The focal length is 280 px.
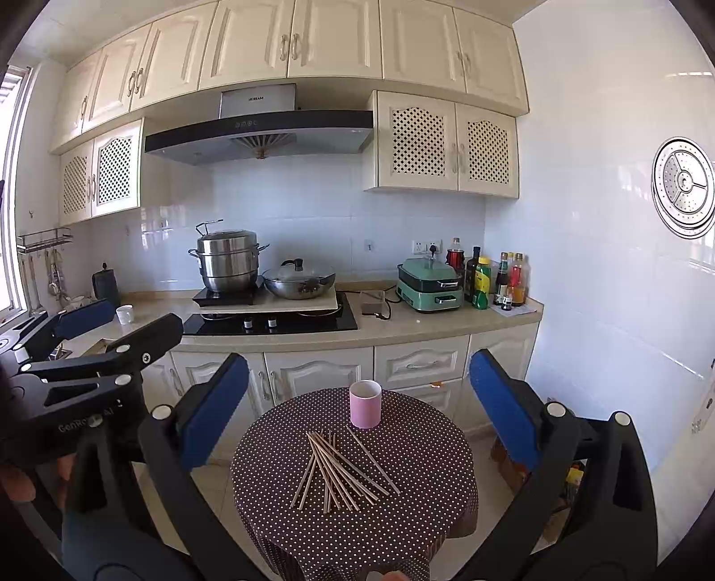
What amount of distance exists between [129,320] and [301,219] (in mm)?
1012

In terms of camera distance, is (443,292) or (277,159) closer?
(443,292)

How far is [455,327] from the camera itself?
1.007 meters

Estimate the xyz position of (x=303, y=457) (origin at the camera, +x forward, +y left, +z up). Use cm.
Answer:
(52.6, 12.7, -41.7)

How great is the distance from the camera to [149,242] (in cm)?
124.3

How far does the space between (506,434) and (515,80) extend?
4.816 feet

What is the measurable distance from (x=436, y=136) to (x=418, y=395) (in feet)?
3.624

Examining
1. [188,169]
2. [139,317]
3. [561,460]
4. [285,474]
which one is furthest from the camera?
[188,169]

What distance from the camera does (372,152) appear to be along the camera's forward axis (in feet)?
3.527

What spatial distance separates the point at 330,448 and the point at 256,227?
44.01 inches

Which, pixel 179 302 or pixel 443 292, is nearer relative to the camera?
pixel 443 292

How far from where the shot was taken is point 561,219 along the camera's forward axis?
3.014 ft

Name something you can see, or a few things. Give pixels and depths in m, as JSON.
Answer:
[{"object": "upright pink cup", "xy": [366, 403], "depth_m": 0.606}, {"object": "small round table", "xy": [276, 492], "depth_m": 0.420}]

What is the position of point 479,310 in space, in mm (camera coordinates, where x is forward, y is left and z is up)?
(1155, -544, -156)

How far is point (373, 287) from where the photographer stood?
1.478 metres

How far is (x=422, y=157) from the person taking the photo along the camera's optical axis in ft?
3.507

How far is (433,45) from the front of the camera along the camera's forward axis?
2.724ft

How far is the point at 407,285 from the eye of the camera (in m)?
1.220
